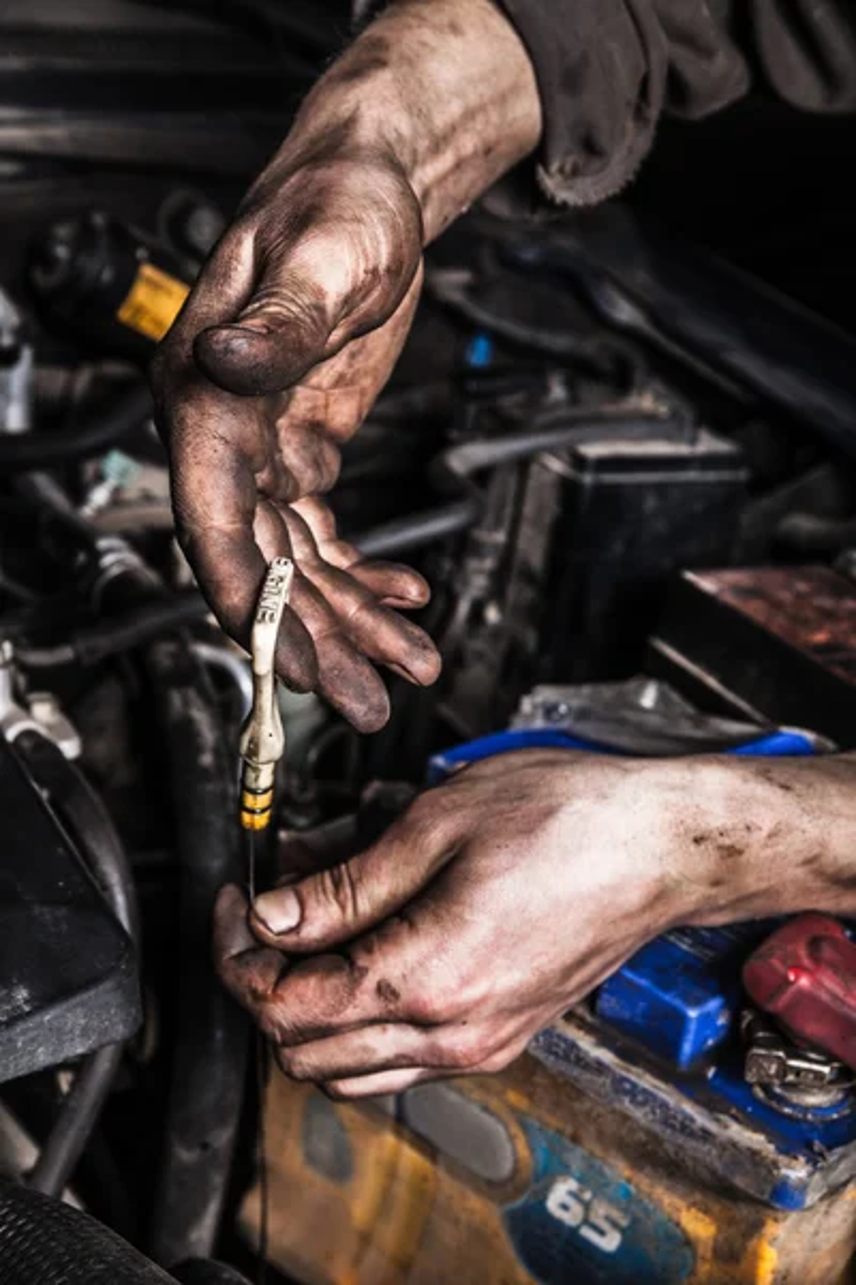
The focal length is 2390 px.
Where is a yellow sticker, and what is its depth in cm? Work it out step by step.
Position in the image: (153, 303)
Edge pixels: (138, 333), (167, 275)
Size in pixels = √((167 − 138)² + (333 − 275)²) = 65 px
Actual size ≈ 3.1 cm
Distance from the camera = focal length × actual size / size in pixels = 2390 × 3.1 / 65 = 114.0 cm
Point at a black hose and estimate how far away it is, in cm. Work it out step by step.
Position in the image: (197, 977)
Edge pixels: (176, 639), (202, 1256)
Size in pixels = √((202 − 176)² + (1256 − 639)²) = 618 px
Actual size ≈ 22.0 cm
Distance from the camera = focal length × actual size / size in pixels = 2390 × 22.0 / 618 = 85.1 cm
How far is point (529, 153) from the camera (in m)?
0.930
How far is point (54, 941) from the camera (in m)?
0.697
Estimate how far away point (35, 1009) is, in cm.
67.6
